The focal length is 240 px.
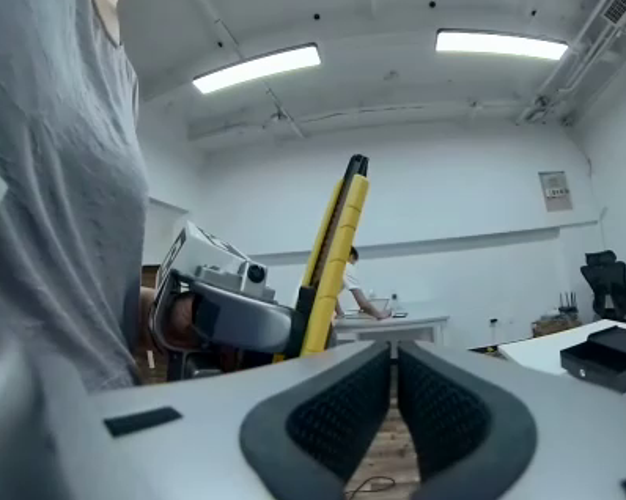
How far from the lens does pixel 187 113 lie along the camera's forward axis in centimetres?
296.2

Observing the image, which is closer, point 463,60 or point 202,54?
point 463,60

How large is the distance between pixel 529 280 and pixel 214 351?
3109 mm

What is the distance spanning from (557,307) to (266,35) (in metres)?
4.352

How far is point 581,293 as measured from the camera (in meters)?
1.710

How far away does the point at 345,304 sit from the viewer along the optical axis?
273.8 cm

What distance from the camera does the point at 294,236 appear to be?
2.992 metres

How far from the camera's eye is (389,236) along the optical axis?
8.505ft

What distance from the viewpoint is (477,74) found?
176.7 cm

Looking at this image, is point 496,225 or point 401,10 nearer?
point 401,10

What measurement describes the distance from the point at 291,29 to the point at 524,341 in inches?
113.84

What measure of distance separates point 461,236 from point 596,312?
5.813ft

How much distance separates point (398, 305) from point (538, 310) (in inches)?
67.58

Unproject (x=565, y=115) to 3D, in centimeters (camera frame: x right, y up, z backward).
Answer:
(318.2, 177.8, -167.7)

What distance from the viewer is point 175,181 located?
10.267 feet

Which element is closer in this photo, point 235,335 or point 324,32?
point 235,335

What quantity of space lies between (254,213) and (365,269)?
162.5 cm

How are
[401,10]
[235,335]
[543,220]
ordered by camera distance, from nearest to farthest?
[235,335] → [401,10] → [543,220]

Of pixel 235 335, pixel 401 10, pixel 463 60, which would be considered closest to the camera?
pixel 235 335

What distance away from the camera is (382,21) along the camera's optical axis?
4.914 feet

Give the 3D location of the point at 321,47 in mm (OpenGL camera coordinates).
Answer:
(-40, 1792, -1762)

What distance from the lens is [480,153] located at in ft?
7.338

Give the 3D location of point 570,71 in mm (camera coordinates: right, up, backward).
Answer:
(2536, 1899, -1119)
